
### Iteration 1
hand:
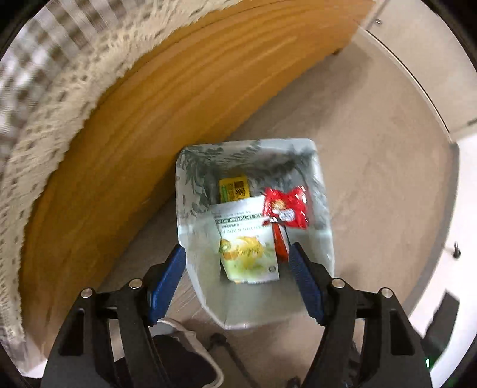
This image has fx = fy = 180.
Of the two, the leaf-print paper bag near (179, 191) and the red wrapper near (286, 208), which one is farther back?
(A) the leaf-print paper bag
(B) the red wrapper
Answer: (B) the red wrapper
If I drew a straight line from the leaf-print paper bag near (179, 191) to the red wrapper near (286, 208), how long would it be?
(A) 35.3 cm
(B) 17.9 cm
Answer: (B) 17.9 cm

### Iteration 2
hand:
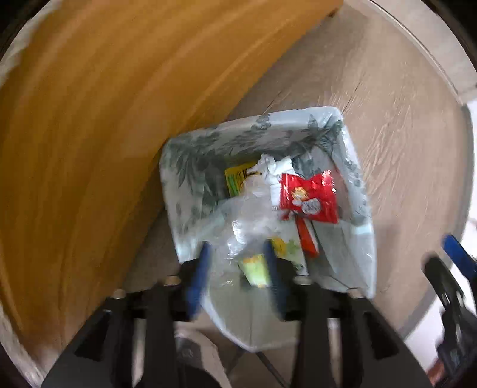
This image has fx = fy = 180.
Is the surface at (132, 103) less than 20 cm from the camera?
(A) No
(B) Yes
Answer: (B) Yes
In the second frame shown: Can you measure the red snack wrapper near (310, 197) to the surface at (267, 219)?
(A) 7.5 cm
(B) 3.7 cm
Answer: (A) 7.5 cm

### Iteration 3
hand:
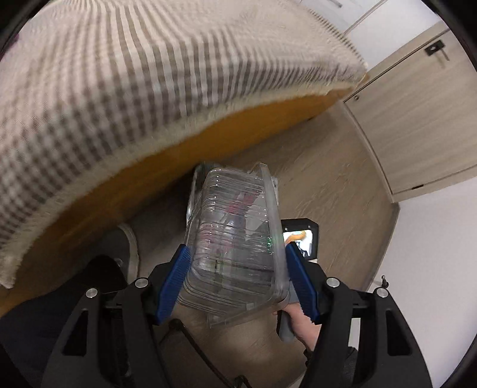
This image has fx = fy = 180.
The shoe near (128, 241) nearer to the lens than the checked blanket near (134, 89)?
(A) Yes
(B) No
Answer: (B) No
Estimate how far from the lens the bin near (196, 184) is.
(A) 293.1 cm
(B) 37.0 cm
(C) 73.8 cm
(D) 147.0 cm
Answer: (B) 37.0 cm
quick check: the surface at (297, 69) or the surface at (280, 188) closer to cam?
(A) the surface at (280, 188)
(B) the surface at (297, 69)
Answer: (B) the surface at (297, 69)
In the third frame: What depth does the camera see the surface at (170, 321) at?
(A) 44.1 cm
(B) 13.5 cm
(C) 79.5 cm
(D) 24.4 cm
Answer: (A) 44.1 cm
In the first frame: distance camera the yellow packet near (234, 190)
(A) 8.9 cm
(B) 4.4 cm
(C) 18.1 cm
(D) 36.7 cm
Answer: (D) 36.7 cm

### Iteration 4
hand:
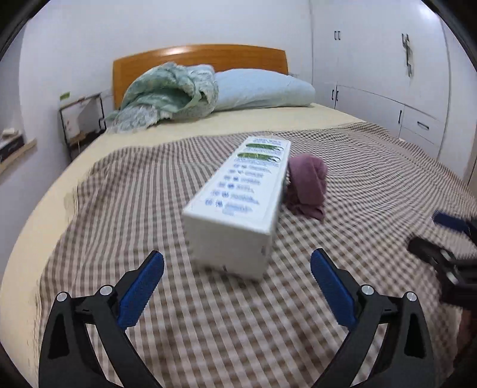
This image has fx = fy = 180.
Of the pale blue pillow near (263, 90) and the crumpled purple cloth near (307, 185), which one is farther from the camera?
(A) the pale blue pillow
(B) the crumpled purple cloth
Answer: (A) the pale blue pillow
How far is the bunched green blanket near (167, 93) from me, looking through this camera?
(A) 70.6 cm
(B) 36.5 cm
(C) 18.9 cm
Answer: (A) 70.6 cm
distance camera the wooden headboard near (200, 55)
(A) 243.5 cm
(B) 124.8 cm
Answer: (B) 124.8 cm
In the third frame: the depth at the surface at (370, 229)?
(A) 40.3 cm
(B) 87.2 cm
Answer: (B) 87.2 cm
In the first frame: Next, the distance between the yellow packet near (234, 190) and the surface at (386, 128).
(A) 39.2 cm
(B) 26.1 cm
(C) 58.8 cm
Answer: (C) 58.8 cm
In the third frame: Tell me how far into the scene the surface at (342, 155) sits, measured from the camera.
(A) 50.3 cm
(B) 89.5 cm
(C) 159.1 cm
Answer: (B) 89.5 cm
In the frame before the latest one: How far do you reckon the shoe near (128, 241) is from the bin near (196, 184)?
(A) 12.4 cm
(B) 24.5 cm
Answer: (B) 24.5 cm
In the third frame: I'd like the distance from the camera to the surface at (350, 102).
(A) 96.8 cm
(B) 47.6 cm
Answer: (A) 96.8 cm
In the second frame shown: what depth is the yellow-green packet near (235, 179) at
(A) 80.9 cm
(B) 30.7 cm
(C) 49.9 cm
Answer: (B) 30.7 cm
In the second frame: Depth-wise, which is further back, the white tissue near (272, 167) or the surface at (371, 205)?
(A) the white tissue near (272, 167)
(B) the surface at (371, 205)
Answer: (B) the surface at (371, 205)
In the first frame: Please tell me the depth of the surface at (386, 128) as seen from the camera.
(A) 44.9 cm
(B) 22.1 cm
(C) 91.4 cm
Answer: (A) 44.9 cm
